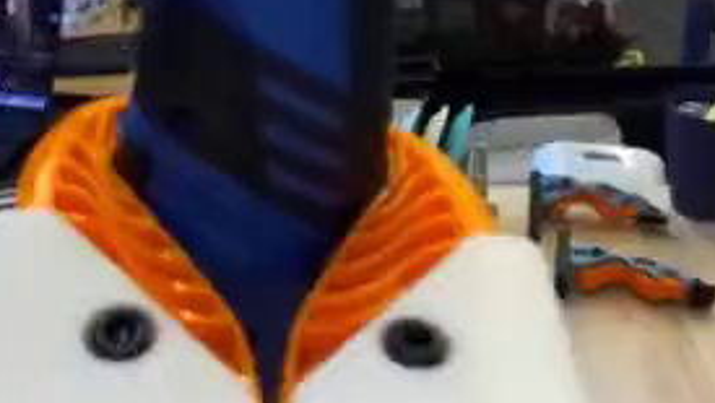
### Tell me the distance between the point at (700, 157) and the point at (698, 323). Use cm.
That's roughly 18 centimeters.

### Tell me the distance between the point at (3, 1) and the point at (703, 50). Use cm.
That's roughly 191 centimeters.

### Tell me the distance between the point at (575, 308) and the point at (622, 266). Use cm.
That's roughly 5 centimeters.

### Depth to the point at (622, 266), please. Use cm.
About 80 centimeters from the camera.

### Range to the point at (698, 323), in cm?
Maybe 77 centimeters.

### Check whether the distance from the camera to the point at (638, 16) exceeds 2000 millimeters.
yes

